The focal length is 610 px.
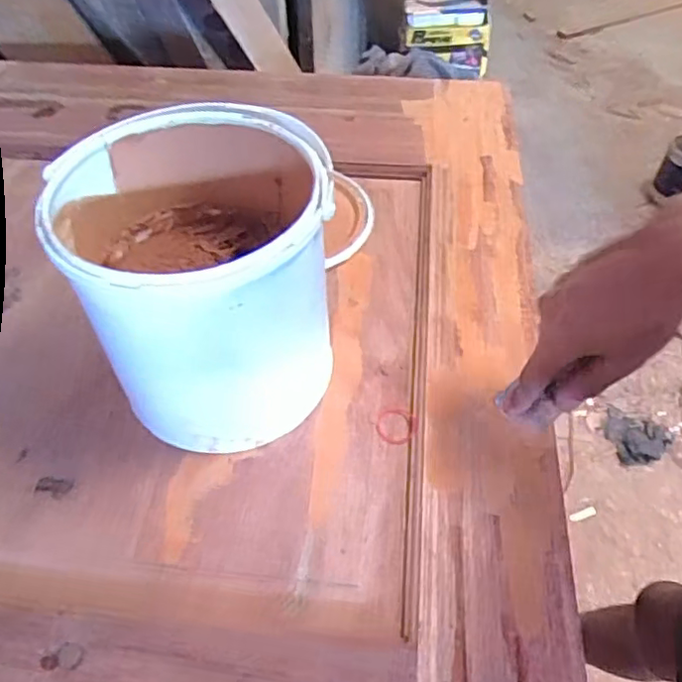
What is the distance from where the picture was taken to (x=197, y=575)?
42.4 cm

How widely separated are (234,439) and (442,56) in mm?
842

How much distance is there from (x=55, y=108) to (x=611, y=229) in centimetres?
183.4

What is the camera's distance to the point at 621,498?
1.407 meters

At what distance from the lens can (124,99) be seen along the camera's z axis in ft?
2.732

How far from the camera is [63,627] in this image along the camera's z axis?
1.291 ft

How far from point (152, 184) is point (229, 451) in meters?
0.216

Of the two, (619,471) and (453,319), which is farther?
(619,471)

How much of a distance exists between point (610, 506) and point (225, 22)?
1.282 metres

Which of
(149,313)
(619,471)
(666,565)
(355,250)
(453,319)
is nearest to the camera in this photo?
(149,313)

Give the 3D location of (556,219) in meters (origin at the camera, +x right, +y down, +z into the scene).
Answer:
(0.763, -0.430, 2.162)

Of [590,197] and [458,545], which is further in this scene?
[590,197]

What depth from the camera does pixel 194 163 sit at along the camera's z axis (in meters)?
0.474

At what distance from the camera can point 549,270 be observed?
75.37 inches

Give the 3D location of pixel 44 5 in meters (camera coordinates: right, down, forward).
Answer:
(-0.566, -0.639, 1.164)

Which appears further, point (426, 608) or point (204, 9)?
point (204, 9)

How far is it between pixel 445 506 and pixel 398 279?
242 mm

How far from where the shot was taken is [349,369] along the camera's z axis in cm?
52.7

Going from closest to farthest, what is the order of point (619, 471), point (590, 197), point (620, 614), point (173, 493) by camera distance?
point (173, 493) → point (620, 614) → point (619, 471) → point (590, 197)

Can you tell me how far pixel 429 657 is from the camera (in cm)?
37.8

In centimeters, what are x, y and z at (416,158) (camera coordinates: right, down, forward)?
(9.0, -21.6, 72.2)

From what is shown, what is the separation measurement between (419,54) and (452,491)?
80.3 cm

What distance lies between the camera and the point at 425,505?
0.445 metres
